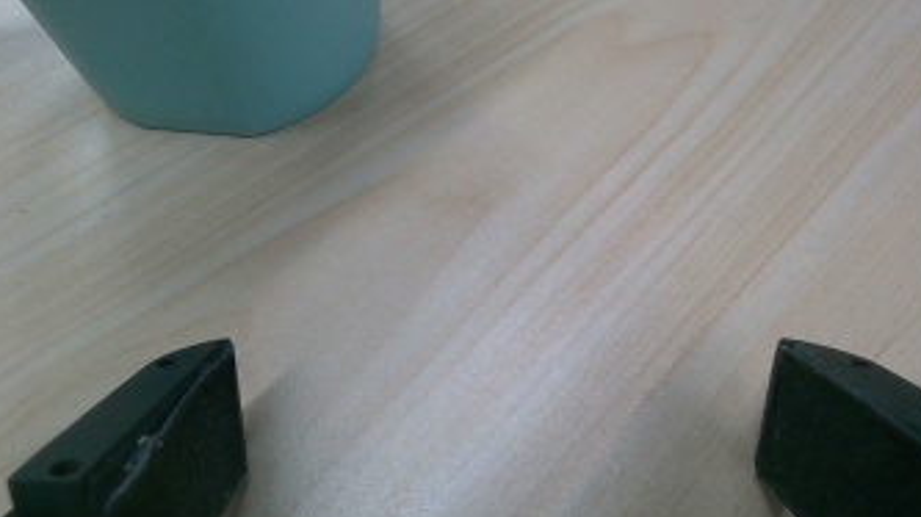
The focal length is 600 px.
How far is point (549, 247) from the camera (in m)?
0.124
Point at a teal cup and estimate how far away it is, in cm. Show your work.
Location: (208, 64)
Edges: (73, 66), (363, 66)
Size in pixels = 363 - 73 = 290 px
True size ~ 6.2 cm
Distance from the camera = focal length * true size / size in pixels = 600 * 6.2 / 290 = 12.8 cm
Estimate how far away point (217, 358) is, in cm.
8.2
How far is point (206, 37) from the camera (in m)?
0.113
